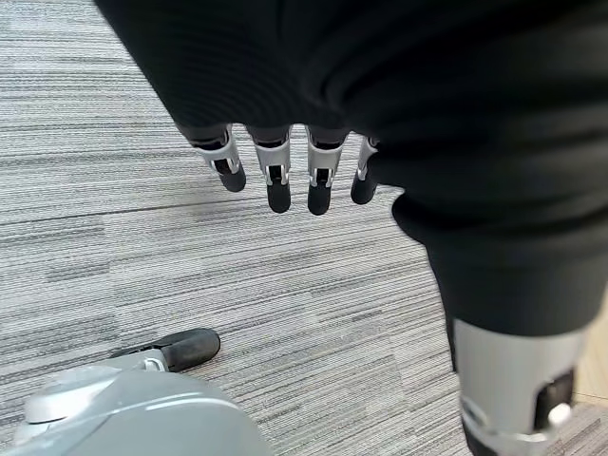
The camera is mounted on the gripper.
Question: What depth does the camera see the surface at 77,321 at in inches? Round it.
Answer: approximately 19 in

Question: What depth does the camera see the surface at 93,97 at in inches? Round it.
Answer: approximately 21 in

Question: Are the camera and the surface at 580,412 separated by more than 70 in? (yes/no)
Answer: no

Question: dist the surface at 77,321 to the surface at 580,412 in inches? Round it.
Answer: approximately 51 in

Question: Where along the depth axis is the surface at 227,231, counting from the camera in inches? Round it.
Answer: approximately 22 in

